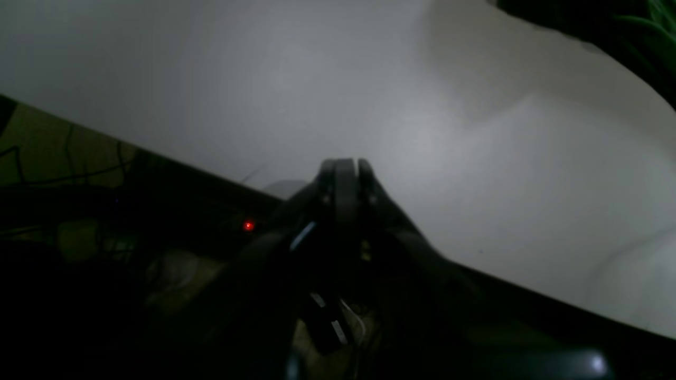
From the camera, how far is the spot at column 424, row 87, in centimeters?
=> ~14.5 cm
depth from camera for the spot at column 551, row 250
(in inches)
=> ~6.0 in
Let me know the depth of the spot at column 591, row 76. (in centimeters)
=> ~16.0 cm
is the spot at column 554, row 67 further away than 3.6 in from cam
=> Yes
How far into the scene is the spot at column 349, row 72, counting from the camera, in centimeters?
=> ~14.0 cm
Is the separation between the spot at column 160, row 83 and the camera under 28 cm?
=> Yes
